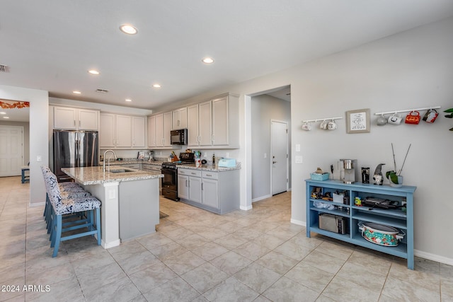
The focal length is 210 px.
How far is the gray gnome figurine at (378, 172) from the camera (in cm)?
255.9
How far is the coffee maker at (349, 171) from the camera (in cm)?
273.8
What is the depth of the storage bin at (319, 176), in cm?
298.4
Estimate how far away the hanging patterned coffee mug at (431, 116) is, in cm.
233.4
